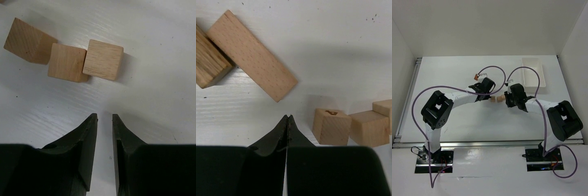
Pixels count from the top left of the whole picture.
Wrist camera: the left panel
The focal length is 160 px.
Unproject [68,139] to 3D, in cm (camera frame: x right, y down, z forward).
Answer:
(-1.6, 2.2, 8.8)

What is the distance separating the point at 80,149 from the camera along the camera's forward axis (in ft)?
0.236

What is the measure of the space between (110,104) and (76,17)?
0.096 m

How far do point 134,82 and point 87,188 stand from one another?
10.6 cm

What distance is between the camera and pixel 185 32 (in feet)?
0.483

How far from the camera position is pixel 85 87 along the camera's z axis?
0.171 metres

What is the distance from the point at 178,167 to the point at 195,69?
5.90 inches

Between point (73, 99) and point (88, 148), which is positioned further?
point (73, 99)

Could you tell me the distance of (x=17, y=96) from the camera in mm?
185

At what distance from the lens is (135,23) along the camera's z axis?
0.154 metres

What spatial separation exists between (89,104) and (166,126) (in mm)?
84

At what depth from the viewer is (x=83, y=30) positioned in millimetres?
164

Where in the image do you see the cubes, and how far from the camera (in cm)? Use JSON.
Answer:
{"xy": [67, 62], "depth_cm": 14.1}

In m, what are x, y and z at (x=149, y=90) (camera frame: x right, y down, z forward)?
(0.053, -0.007, 0.160)

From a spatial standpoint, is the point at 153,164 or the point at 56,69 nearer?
the point at 153,164

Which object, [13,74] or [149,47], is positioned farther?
[13,74]

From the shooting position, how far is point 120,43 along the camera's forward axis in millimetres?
159

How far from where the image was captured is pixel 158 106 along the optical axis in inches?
6.30
